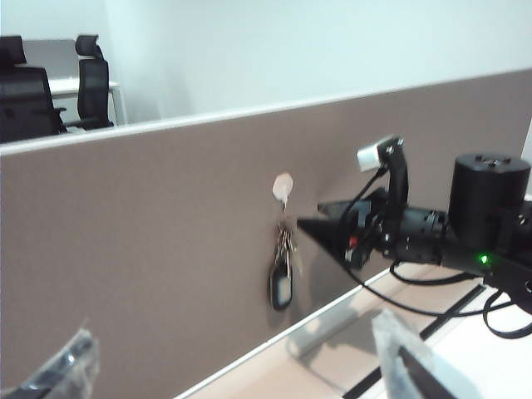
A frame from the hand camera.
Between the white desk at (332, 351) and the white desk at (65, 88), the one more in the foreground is the white desk at (332, 351).
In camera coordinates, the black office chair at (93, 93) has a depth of 2.852 meters.
